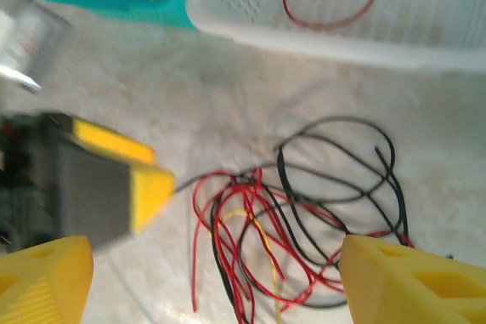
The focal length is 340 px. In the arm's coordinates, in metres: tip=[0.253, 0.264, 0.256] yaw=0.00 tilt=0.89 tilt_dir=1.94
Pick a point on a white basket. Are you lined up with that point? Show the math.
White basket: pixel (424, 19)
Where the gripper would land if lowered vertically: (321, 251)
Gap right in the picture ≈ 0.121 m
Gap up in the picture ≈ 0.209 m
Picture right, in the arm's axes = (cos(yaw), sin(yaw)) = (cos(0.00), sin(0.00)) = (1.000, 0.000)
Picture up, in the arm's axes = (-sin(yaw), cos(yaw)) = (0.000, 1.000)
Move = gap right * picture right + gap up * picture up = 0.121 * (1.000, 0.000) + 0.209 * (0.000, 1.000) = (0.121, 0.209) m
New position = tip + move = (0.253, 0.264) + (0.121, 0.209) = (0.374, 0.473) m
Length of the move = sqrt(0.121^2 + 0.209^2) = 0.241 m
Lined up (within 0.02 m)? 0.241 >= 0.02, so no
